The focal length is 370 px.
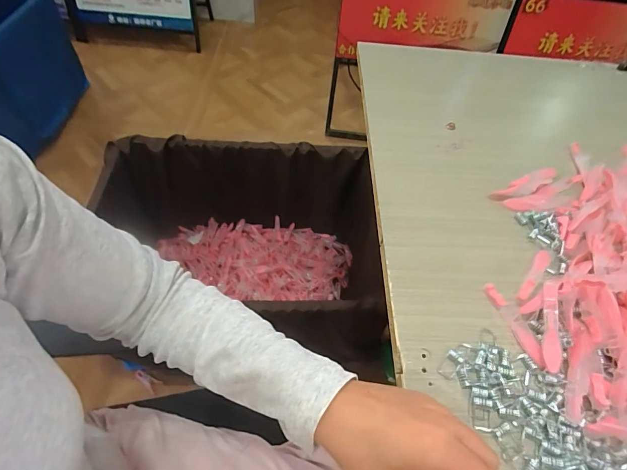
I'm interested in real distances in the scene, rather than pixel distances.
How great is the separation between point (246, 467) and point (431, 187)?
34.2 cm

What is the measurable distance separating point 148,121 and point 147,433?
134.5 cm

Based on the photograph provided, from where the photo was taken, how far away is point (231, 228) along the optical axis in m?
1.16

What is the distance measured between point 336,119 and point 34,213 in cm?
144.9

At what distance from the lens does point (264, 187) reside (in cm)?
101.5

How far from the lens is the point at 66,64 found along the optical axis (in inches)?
58.22

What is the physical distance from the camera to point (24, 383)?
19.3cm

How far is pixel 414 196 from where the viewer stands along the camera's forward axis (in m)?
0.40

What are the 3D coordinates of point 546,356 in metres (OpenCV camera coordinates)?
(0.194, 0.101, 0.301)

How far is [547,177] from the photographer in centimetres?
42.8

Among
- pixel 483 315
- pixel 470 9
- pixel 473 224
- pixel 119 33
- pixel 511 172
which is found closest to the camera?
pixel 483 315

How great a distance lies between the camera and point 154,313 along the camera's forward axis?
29.7cm

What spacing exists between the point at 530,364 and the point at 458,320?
0.06m

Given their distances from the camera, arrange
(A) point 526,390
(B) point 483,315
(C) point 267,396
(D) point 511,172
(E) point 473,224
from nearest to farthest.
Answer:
1. (C) point 267,396
2. (A) point 526,390
3. (B) point 483,315
4. (E) point 473,224
5. (D) point 511,172

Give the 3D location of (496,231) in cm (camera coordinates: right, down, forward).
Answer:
(19.5, -0.4, 38.5)

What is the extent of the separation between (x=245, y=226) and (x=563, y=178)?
88.7 centimetres

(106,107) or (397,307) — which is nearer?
(397,307)

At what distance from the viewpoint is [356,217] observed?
1.11 meters

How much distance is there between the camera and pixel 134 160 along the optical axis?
924 mm

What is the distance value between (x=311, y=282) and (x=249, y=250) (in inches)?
8.33

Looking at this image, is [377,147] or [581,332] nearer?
[581,332]

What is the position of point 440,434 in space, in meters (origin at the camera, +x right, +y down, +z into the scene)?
(0.073, 0.115, 0.210)

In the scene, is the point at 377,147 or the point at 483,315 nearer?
the point at 483,315
